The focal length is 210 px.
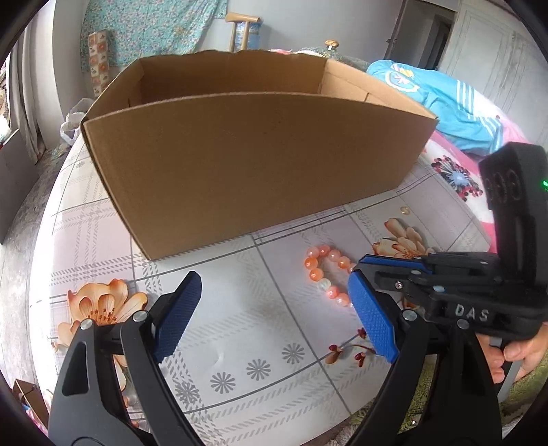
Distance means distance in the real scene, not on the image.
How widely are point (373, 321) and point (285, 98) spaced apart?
4.24 inches

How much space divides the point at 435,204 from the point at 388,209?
0.096m

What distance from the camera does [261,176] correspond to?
4.83 inches

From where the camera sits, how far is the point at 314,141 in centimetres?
11.7

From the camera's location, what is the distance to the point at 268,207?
6.02 inches

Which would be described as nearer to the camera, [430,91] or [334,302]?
[334,302]

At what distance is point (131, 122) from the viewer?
62 mm

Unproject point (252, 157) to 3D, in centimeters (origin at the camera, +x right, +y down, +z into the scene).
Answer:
(-1.2, -3.2, 10.8)

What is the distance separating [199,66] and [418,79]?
0.842 meters

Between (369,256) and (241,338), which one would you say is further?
(369,256)

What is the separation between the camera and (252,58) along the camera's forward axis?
23.6 centimetres

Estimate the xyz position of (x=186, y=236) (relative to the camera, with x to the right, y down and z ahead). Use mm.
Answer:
(-61, 12, 134)

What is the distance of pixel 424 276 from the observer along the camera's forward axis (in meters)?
0.101

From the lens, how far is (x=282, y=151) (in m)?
0.113

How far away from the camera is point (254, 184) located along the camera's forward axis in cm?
12.6

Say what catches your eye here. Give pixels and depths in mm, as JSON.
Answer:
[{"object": "tablecloth", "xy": [239, 326], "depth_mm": 123}, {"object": "cardboard box", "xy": [253, 164], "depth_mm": 112}]
